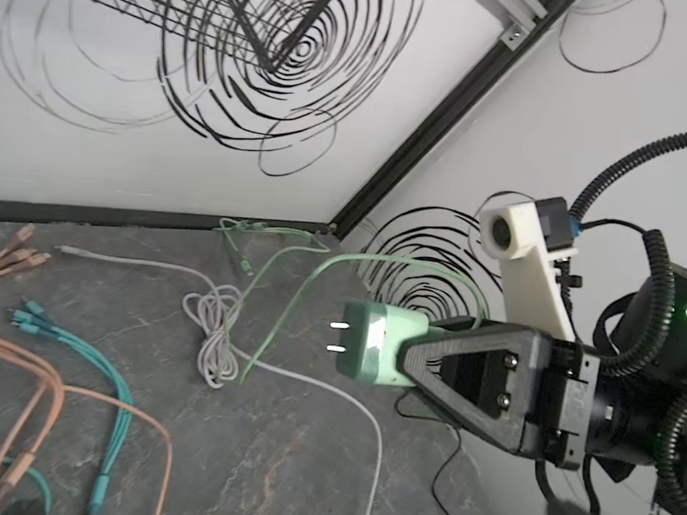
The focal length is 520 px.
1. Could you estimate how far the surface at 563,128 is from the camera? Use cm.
It's roughly 72.4cm from the lens.
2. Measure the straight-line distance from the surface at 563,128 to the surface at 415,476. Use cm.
46.9cm
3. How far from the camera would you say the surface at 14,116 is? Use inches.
About 17.2in.
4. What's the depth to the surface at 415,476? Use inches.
It's 25.5in away.
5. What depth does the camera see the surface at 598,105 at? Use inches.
Close to 27.6in.
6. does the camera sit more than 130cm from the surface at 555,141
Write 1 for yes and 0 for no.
0
